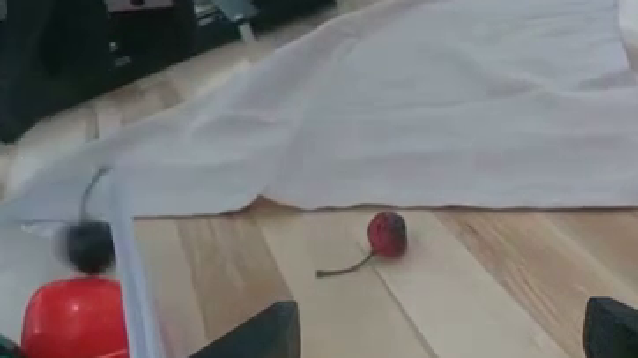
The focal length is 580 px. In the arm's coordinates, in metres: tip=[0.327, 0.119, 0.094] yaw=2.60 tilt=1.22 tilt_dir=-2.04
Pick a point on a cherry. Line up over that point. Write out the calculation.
Cherry: at (386, 233)
Going straight down, the gripper lands: below the picture
Error right in the picture ≈ -0.034 m
Error up in the picture ≈ 0.146 m
Picture right, in the arm's axes = (cos(yaw), sin(yaw)) = (cos(2.60), sin(2.60)) = (-0.857, 0.516)
Picture up, in the arm's axes = (-sin(yaw), cos(yaw)) = (-0.516, -0.857)
Move = error right · picture right + error up · picture up = -0.034 · (-0.857, 0.516) + 0.146 · (-0.516, -0.857) = (-0.046, -0.143) m
New position = tip + move = (0.327, 0.119) + (-0.046, -0.143) = (0.281, -0.024) m
Length of the move = √((-0.046)² + (-0.143)²) = 0.150 m
Already lined up (within 0.02 m)? 0.150 ≥ 0.02, so no
